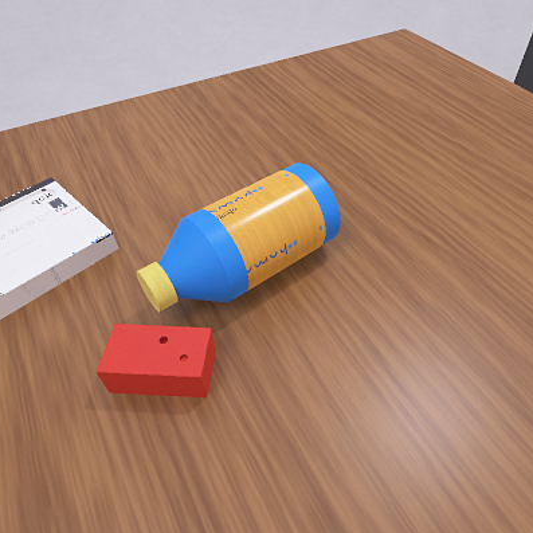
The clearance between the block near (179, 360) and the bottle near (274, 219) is 1.0 cm.
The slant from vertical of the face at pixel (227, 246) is 51°.
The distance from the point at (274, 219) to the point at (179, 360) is 10.6 cm.
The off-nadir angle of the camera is 41°.
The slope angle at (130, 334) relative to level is 0°.
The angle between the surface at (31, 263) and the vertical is 90°.
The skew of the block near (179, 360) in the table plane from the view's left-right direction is 5°.
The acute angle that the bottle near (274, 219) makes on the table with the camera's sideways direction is 37°.
